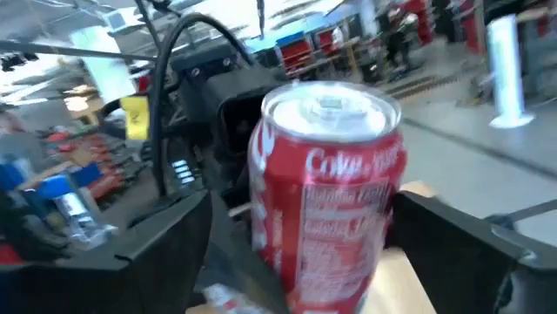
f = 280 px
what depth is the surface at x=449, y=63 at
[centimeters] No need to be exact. It's about 493 centimeters away.
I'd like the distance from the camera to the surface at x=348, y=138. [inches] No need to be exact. Somewhere near 3 inches.
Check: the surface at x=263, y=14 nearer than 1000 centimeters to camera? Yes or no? Yes.
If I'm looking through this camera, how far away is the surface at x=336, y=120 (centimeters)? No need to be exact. The surface at x=336, y=120 sits about 10 centimeters away.
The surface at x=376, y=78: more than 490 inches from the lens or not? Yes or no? No.
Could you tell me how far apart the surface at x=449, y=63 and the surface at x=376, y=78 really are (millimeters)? That's roughly 1227 millimeters.
